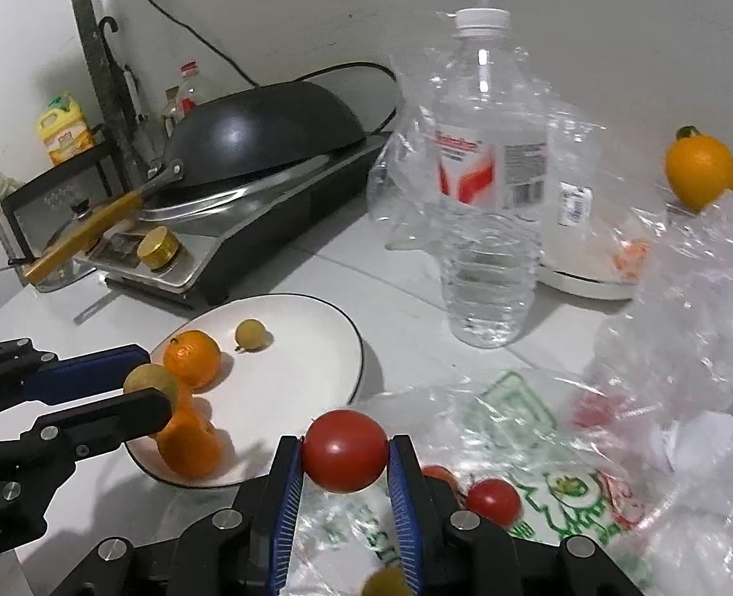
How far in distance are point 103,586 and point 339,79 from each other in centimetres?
68.5

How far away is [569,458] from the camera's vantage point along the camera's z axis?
0.163 m

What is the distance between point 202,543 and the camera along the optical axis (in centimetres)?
6.1

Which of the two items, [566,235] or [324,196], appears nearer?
[566,235]

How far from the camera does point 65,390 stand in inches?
4.93

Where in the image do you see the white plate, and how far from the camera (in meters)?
(324,324), 0.282 meters

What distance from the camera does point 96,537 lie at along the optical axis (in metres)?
0.170

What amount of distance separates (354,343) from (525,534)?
0.157 metres

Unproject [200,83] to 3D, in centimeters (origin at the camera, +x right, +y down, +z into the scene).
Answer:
(-30.7, -42.6, 61.6)

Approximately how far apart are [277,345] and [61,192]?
1130 mm

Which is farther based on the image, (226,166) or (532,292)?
(226,166)

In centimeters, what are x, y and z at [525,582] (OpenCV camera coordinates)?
(3.4, 5.6, 5.8)

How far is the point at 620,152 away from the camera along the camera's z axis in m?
0.241

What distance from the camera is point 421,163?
1.005ft

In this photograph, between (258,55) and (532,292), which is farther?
(258,55)

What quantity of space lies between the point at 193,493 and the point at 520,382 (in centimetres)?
20.5

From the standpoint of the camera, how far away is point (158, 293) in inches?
15.83

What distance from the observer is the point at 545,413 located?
190mm
